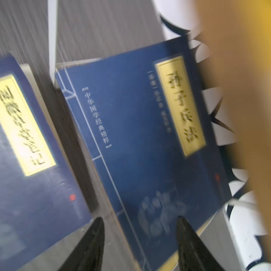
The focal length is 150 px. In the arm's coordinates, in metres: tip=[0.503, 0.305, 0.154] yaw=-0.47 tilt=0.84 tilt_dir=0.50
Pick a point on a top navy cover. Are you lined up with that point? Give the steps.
Top navy cover: pixel (134, 131)
Spot straight below the gripper: (113, 209)
Error right in the picture ≈ 0.012 m
Error up in the picture ≈ 0.062 m
Picture right, in the arm's axes = (cos(yaw), sin(yaw)) = (cos(-0.47), sin(-0.47)) = (0.892, -0.453)
Picture up, in the arm's axes = (-sin(yaw), cos(yaw)) = (0.453, 0.892)
Move = error right · picture right + error up · picture up = 0.012 · (0.892, -0.453) + 0.062 · (0.453, 0.892) = (0.039, 0.050) m
New position = tip + move = (0.503, 0.305) + (0.039, 0.050) = (0.542, 0.355) m
Distance to move = √(0.039² + 0.050²) = 0.063 m
Lined up (within 0.02 m)? 0.063 ≥ 0.02, so no
